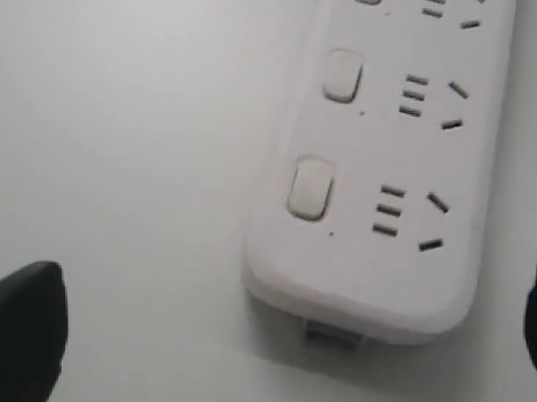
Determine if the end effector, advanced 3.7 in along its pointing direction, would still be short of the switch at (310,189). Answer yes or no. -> No.
